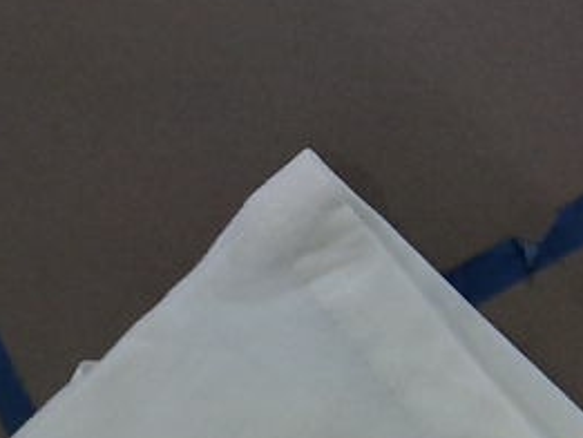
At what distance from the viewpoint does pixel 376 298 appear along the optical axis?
0.24 metres

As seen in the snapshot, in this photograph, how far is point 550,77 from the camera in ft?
0.81

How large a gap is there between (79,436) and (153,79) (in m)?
0.09

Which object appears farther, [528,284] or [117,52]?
[117,52]

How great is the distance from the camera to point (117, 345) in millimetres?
247

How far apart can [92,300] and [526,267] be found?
103 mm

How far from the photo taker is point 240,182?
254 millimetres

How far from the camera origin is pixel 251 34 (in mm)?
258

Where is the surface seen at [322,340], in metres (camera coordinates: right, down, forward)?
(0.007, 0.028, 0.240)

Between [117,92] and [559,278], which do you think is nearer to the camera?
[559,278]

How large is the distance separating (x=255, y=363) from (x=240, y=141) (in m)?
0.05

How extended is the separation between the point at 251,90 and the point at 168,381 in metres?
0.07

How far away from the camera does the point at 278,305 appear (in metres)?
0.24

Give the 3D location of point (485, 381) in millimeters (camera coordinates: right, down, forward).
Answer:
(43, 36, 236)

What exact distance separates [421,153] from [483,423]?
0.208 ft

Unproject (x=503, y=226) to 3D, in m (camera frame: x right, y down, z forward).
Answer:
(0.048, 0.002, 0.244)

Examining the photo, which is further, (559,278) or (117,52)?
(117,52)

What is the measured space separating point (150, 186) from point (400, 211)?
6.2cm

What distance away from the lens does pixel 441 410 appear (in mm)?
235

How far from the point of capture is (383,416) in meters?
0.24

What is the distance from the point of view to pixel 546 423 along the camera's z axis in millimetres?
233
